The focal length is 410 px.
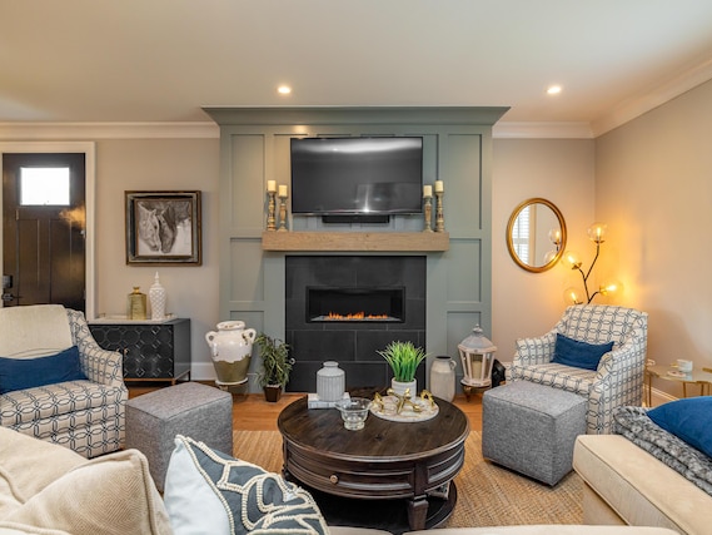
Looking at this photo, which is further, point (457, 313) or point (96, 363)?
point (457, 313)

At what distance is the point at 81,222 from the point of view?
4406 millimetres

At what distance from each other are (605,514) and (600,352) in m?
1.71

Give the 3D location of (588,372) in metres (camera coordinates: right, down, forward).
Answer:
(1.69, 0.76, 2.96)

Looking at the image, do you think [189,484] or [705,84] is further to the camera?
[705,84]

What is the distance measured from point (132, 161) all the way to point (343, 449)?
13.2 ft

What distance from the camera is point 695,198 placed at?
3.05 metres

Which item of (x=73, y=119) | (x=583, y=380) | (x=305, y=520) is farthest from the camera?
(x=73, y=119)

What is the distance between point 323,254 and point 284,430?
85.1 inches

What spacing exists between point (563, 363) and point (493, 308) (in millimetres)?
1219

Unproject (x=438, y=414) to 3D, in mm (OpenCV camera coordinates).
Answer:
(440, 779, 2174)

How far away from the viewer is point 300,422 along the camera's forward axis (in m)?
2.08

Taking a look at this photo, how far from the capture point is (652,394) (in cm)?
347

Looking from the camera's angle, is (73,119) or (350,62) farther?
(73,119)

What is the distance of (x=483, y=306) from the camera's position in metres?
3.94

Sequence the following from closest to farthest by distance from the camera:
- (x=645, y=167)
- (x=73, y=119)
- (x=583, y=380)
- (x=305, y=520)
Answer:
(x=305, y=520), (x=583, y=380), (x=645, y=167), (x=73, y=119)

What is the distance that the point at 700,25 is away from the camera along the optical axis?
2.49 m

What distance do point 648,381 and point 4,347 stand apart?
4563mm

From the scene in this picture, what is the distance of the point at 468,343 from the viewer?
3605 millimetres

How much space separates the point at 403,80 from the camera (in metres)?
3.27

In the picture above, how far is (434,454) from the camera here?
175 centimetres

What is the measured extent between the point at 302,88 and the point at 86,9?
1531 millimetres

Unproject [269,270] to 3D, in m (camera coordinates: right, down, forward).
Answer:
(-0.84, 0.02, 3.98)
